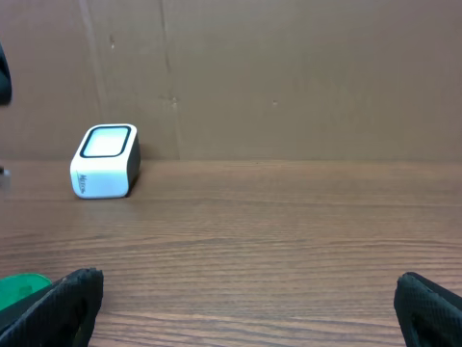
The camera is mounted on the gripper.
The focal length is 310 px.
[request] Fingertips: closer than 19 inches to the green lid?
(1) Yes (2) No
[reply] 1
